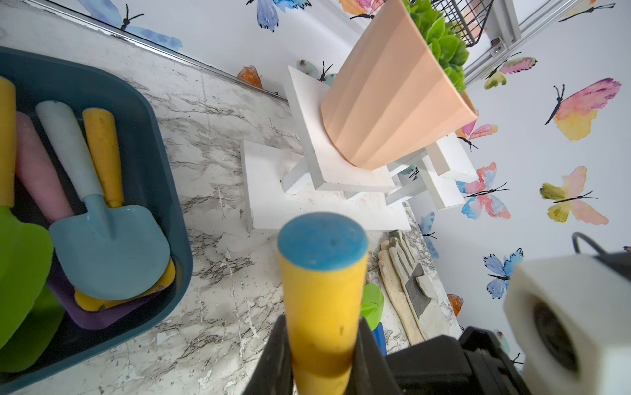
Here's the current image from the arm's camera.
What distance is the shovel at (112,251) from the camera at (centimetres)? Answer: 20.2 cm
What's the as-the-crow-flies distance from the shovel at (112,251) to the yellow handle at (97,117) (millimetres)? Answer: 139 mm
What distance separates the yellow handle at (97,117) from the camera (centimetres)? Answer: 23.4 cm
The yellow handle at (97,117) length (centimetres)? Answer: 10.4 cm
